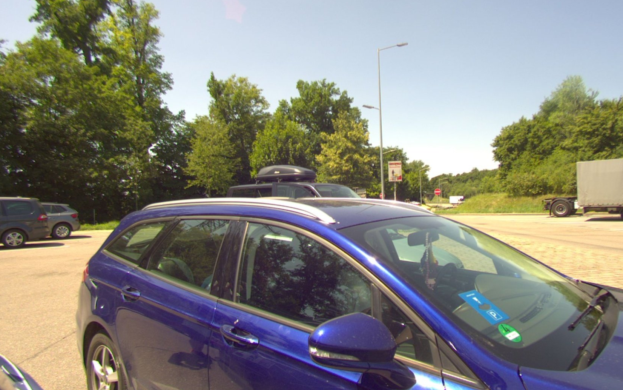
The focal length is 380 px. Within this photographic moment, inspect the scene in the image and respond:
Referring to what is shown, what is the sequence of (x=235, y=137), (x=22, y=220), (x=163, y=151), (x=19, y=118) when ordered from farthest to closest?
1. (x=235, y=137)
2. (x=163, y=151)
3. (x=19, y=118)
4. (x=22, y=220)

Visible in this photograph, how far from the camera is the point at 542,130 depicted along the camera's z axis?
4542 centimetres

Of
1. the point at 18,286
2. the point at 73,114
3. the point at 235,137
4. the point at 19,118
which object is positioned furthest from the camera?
the point at 235,137

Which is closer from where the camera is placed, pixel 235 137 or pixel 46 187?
pixel 46 187

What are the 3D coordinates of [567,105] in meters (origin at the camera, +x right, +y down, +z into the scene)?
(29.25, -9.87, 41.95)

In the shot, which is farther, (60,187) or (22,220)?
(60,187)

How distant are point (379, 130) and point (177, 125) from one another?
26.3 meters

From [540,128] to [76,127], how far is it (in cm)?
4838

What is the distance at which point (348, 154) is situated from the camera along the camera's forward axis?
79.6 ft

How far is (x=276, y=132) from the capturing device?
3493 cm

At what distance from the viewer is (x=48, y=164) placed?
24804mm

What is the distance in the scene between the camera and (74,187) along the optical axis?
2840cm

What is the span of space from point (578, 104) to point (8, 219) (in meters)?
55.2

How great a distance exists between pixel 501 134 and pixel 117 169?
143 ft

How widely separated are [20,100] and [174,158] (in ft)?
46.0

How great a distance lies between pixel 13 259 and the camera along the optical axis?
35.1 feet

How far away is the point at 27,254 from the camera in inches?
454

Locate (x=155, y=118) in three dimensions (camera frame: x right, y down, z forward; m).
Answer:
(-15.04, -7.14, 36.95)

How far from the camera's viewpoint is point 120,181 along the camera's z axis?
3050 cm

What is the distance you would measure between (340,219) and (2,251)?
14.2m

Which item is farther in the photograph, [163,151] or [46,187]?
[163,151]

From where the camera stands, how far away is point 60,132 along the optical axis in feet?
85.2

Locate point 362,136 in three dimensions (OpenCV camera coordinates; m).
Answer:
(3.35, -3.67, 24.39)
